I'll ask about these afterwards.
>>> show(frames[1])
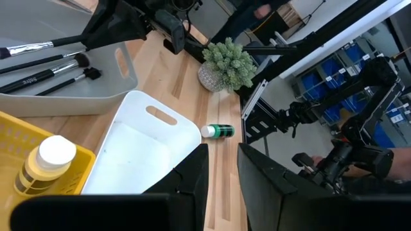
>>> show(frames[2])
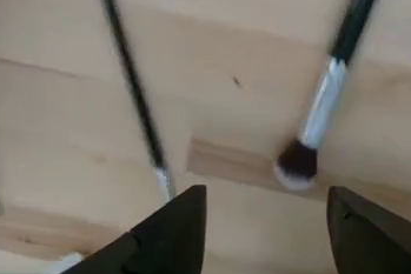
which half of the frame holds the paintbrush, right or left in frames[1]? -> left
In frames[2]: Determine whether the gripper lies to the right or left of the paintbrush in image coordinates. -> left
